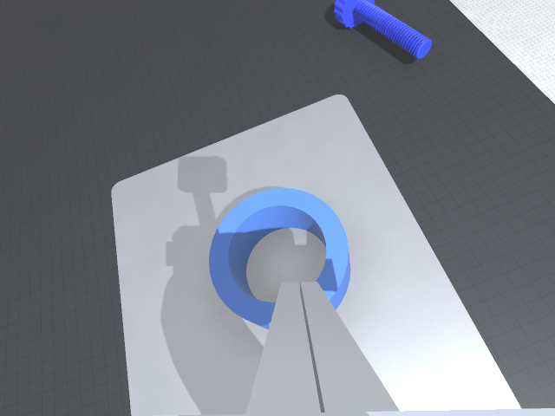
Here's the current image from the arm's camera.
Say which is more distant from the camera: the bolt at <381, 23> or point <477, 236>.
Comparing point <477, 236> and the bolt at <381, 23>, the more distant object is the bolt at <381, 23>.
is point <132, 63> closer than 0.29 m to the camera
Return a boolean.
False
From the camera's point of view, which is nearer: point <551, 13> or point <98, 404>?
Of point <551, 13> and point <98, 404>, the lower depth value goes to point <98, 404>.
